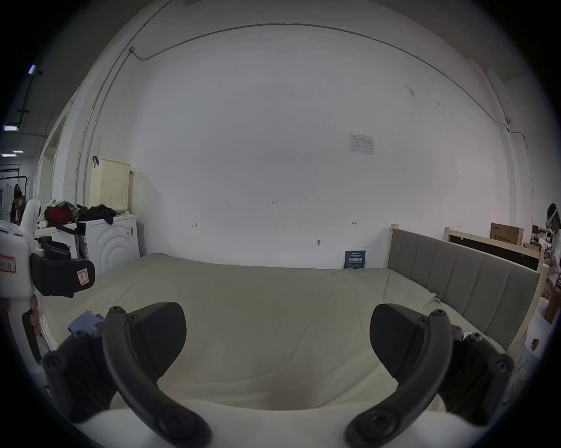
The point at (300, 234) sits 120.7 cm from the camera.
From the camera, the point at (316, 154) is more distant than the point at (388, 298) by 48.4 cm.
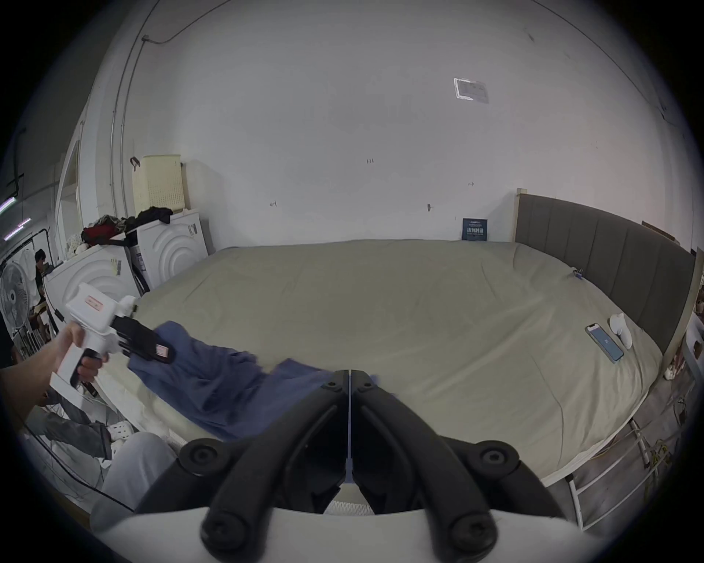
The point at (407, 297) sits 55.0 cm from the camera.
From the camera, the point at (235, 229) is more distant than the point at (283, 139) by 29.2 cm.
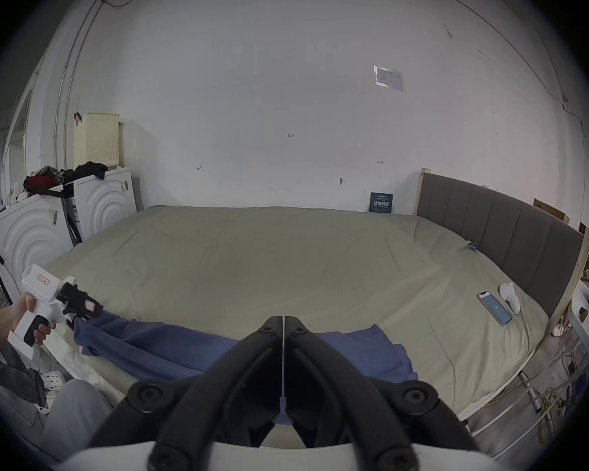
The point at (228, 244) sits 66.3 cm from the camera.
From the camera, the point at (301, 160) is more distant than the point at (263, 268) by 63.1 cm.
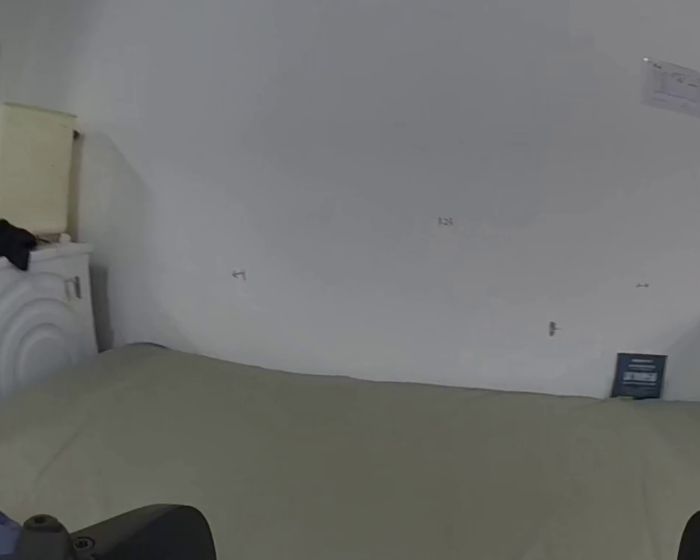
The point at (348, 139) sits 119.0 cm from the camera.
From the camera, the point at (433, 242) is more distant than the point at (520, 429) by 31.4 cm.
